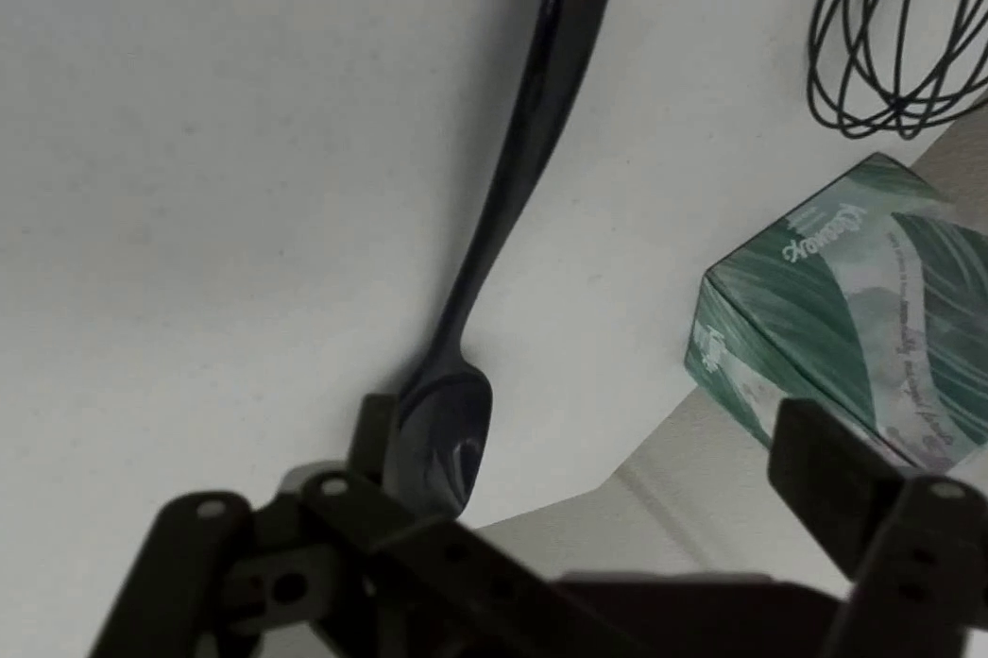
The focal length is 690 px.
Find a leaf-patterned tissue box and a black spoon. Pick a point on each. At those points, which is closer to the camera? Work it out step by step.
Leaf-patterned tissue box: pixel (877, 312), depth ~ 31.1 cm
Black spoon: pixel (445, 393), depth ~ 24.7 cm
Comparison: 24.7 < 31.1
Closer to the camera: black spoon
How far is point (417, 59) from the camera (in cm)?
15.0
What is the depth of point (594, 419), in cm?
40.5
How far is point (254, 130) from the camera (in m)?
0.141
